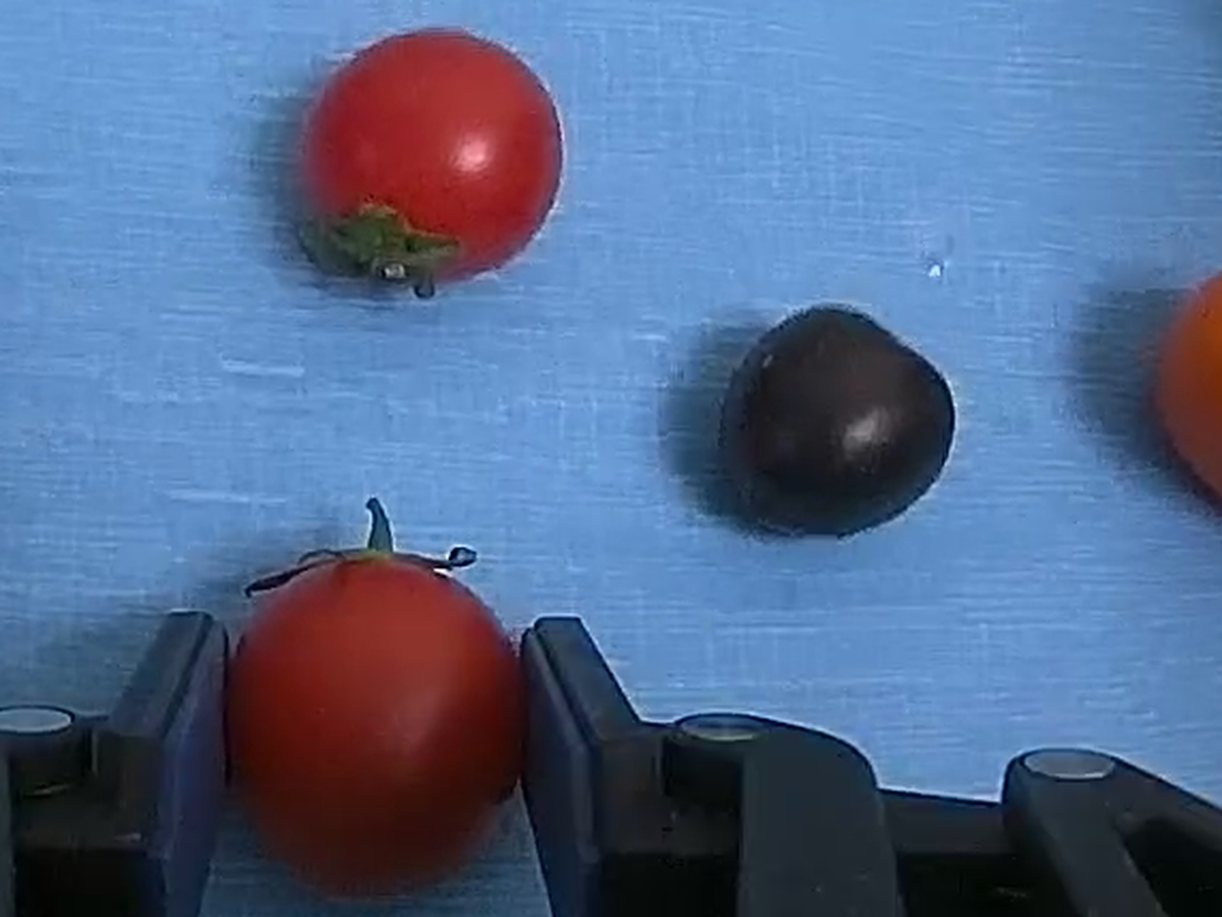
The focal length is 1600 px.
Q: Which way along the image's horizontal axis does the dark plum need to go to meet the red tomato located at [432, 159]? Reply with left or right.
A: Left.
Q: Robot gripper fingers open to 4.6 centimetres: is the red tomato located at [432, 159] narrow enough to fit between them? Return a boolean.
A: True
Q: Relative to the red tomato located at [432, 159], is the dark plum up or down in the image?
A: Down.
